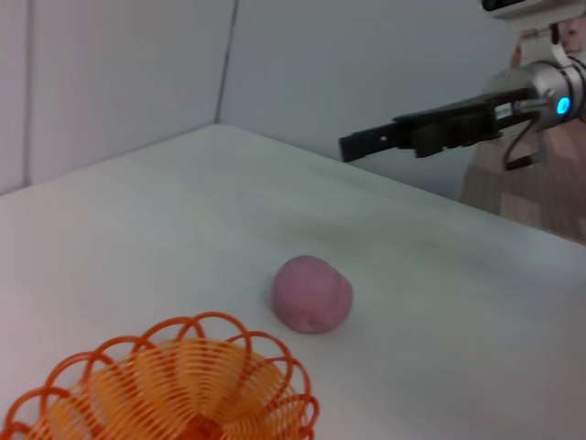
Tell me how wide the peach near 311,293 is.
=> ~0.062 m.
What's the depth of the peach near 311,293 in this frame?
=> ~0.403 m.
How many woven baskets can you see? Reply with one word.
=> One
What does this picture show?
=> A white table with an orange woven basket and a rounded pink object on it, while a robot arm reaches in from the upper right.
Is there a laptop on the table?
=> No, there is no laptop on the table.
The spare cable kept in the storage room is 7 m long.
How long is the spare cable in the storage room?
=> 7 m long
